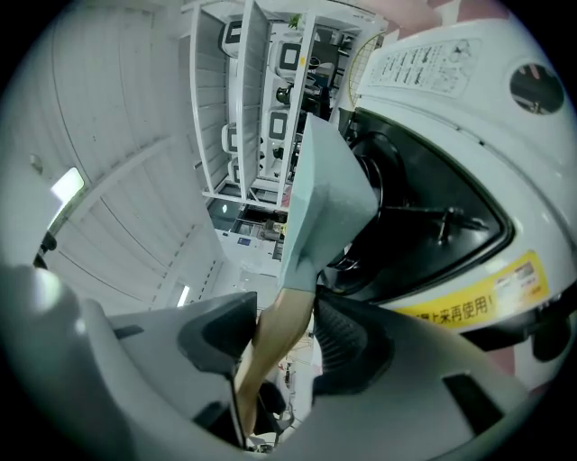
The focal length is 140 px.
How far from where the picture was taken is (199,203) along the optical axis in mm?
2534

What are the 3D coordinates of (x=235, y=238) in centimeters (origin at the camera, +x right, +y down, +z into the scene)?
(-200.5, 38.8, 513.6)

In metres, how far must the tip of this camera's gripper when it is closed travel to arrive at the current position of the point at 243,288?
4.080

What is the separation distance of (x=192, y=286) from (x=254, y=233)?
9.772 ft

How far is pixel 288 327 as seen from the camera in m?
0.079

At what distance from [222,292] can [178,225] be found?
254.9 cm

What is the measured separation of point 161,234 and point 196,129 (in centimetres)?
187.6

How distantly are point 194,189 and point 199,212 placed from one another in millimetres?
593

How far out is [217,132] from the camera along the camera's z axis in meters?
1.240

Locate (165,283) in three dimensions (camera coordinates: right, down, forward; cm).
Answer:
(-224.0, 101.6, 190.8)

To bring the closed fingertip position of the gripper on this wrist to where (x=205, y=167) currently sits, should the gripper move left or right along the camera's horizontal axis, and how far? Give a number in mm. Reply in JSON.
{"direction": "left", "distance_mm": 866}

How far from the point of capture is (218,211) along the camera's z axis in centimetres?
576.4

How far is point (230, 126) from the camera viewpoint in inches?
40.86

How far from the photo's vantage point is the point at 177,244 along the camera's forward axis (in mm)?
2278

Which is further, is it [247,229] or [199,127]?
[247,229]

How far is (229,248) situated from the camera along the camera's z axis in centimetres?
480.8

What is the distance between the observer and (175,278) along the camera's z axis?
80.37 inches

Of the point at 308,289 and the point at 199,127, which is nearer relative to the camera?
the point at 308,289

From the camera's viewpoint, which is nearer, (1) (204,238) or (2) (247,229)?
(1) (204,238)

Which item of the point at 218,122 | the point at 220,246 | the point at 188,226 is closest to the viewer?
the point at 218,122

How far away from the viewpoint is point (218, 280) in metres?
3.987

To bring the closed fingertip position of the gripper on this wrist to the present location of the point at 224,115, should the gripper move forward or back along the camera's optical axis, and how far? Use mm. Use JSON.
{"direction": "forward", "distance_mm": 1117}

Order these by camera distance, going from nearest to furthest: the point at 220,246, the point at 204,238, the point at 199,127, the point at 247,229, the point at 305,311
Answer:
the point at 305,311
the point at 199,127
the point at 204,238
the point at 220,246
the point at 247,229

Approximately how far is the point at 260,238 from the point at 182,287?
10.474ft

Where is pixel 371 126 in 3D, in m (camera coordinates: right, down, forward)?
(0.086, -0.103, 0.105)

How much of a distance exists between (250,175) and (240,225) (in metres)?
4.380

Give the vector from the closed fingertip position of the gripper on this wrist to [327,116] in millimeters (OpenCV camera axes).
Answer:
(498, -1399, 1218)
